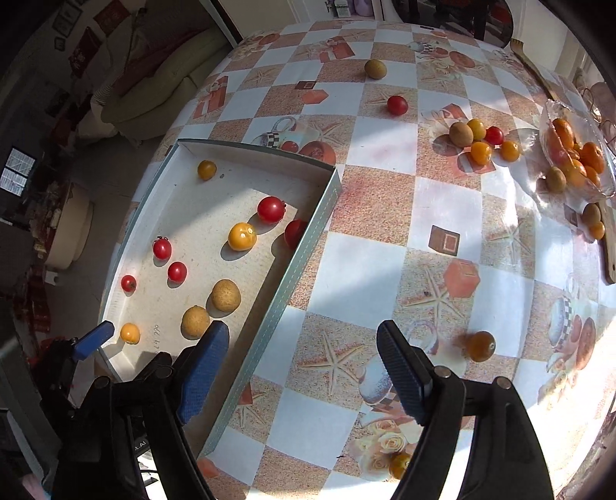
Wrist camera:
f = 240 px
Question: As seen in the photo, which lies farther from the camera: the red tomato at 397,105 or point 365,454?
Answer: red tomato at 397,105

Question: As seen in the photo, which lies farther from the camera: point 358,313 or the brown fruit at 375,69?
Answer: brown fruit at 375,69

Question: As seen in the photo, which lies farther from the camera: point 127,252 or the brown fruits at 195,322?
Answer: point 127,252

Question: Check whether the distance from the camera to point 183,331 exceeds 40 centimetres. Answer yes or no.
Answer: No.

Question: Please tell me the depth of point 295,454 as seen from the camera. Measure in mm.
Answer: 157

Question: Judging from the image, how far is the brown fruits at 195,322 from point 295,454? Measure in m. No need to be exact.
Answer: 0.15

